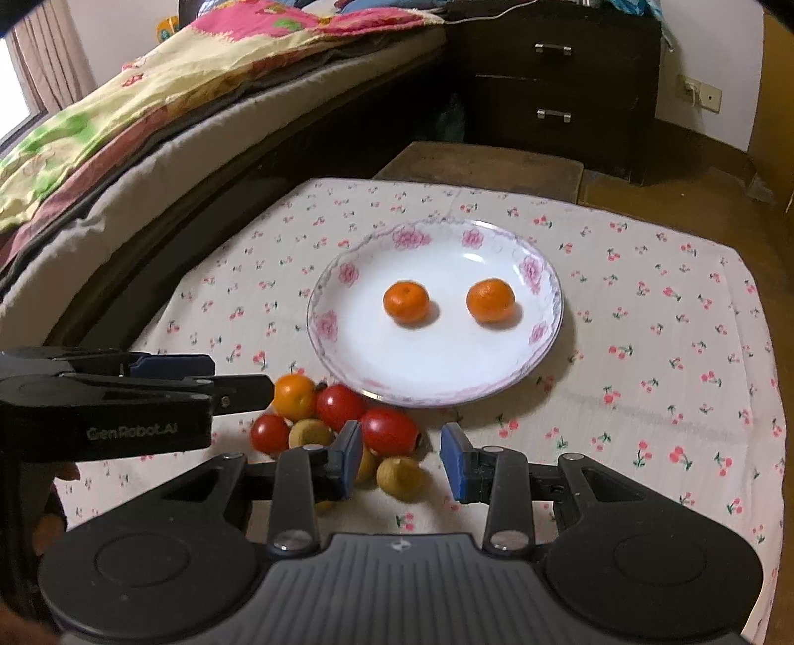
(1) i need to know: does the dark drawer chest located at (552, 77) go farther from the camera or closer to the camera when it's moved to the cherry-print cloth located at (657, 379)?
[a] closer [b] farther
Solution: a
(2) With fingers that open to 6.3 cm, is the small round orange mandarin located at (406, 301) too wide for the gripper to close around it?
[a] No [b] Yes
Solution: a
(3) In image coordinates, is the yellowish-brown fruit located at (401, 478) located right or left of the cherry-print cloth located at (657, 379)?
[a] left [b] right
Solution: a
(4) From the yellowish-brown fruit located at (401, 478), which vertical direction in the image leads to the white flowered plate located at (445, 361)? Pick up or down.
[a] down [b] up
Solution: b
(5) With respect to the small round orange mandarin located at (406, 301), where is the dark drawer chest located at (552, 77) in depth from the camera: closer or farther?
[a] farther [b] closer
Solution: a
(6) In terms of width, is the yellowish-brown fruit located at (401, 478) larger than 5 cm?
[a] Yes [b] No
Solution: b
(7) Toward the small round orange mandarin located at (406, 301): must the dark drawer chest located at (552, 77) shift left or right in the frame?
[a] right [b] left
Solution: b
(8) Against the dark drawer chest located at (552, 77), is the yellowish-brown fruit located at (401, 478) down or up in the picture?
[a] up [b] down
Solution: b
